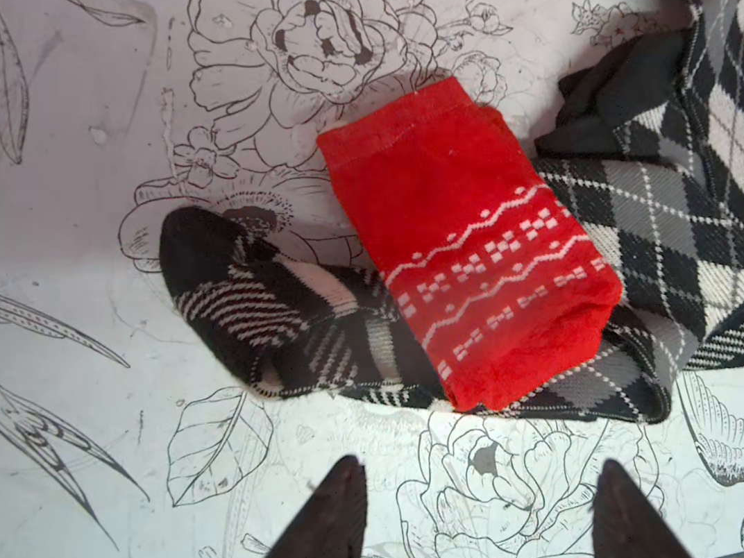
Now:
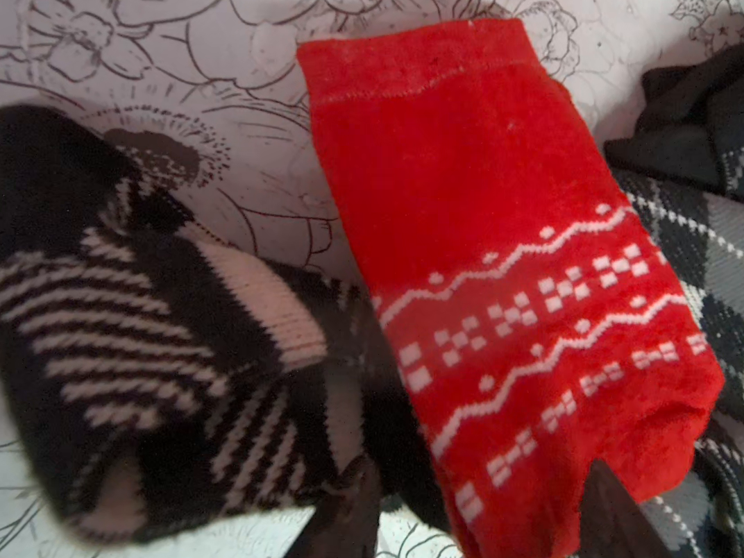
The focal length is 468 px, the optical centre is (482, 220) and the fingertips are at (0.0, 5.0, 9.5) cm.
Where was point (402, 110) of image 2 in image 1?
[382, 160]
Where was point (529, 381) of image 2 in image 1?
[478, 303]
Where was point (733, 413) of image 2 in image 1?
[652, 309]
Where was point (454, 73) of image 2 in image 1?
[409, 129]
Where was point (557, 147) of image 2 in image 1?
[485, 157]
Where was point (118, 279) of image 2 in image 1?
[249, 287]
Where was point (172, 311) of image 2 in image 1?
[277, 297]
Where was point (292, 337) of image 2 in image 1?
[338, 300]
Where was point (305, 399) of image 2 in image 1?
[355, 334]
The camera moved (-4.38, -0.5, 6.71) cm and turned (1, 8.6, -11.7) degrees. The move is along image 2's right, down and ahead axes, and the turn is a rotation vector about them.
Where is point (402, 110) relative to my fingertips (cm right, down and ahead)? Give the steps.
Match in image 1: (382, 160)
Lens distortion: small
Without the rotation = (382, 160) rotated by (-1, -8.6, 11.7) degrees = (321, 139)
Parallax in x = 321 - 402 = -81 px
Pixels from centre = 321 - 482 = -161 px
Depth = (focal length × move right - pixels from centre × move ahead) / parallax = (468 × (-4.38) - (-161) × 6.71) / (-81) = (-2049.84 - (-1080.31)) / (-81) = -969.53 / (-81) = 12.0 cm
Right of the camera ≈ -2.0 cm
Down from the camera ≈ -2.6 cm
Offset = (right, down, depth) - fingertips = (-2.0, -2.6, 12.0) - (0.0, 5.0, 9.5) = (-2.0, -7.6, 2.5) cm
Would closing now pinch that exact spot? no
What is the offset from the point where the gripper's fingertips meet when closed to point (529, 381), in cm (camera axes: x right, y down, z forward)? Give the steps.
Match in image 1: (478, 303)
Lens distortion: small
Without the rotation = (478, 303) rotated by (-1, -8.6, 11.7) degrees = (389, 303)
Parallax in x = 389 - 529 = -140 px
Pixels from centre = 389 - 482 = -93 px
Depth = (focal length × move right - pixels from centre × move ahead) / parallax = (468 × (-4.38) - (-93) × 6.71) / (-140) = (-2049.84 - (-624.03)) / (-140) = -1425.81 / (-140) = 10.2 cm
Right of the camera ≈ 1.0 cm
Down from the camera ≈ 3.3 cm
Offset = (right, down, depth) - fingertips = (1.0, 3.3, 10.2) - (0.0, 5.0, 9.5) = (1.0, -1.7, 0.7) cm
Would closing now pinch that exact spot? maybe
